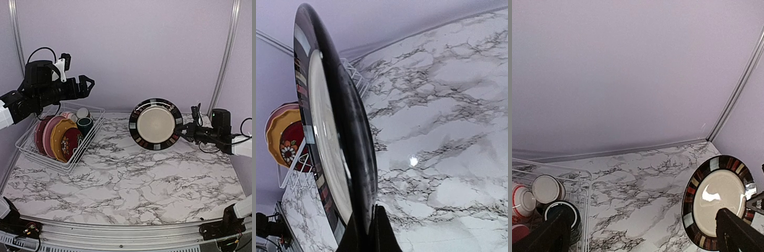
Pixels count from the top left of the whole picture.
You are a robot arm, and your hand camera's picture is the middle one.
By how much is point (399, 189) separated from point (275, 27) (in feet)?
2.594

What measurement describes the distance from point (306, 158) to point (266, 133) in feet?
0.467

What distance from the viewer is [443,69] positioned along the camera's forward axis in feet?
1.125

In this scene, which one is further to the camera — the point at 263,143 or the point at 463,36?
the point at 263,143

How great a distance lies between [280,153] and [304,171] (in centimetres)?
9.2

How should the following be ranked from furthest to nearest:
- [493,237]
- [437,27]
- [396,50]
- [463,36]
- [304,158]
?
1. [396,50]
2. [304,158]
3. [437,27]
4. [463,36]
5. [493,237]

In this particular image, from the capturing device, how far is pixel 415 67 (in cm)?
40.5

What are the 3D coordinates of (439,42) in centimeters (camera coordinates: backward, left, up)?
(-37.9, -13.7, 19.3)

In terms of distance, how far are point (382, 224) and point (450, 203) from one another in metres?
0.201

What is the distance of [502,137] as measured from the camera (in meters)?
0.218

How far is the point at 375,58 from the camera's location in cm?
56.5

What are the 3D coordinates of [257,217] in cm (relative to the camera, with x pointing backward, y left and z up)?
(-50.9, 46.2, -35.2)

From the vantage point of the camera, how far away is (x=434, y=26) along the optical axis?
0.410 meters

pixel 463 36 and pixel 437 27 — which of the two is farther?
pixel 437 27

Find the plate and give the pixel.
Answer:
(339,136)

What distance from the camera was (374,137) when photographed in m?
0.415

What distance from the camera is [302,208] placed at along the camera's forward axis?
1.769 ft

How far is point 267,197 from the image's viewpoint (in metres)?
0.727
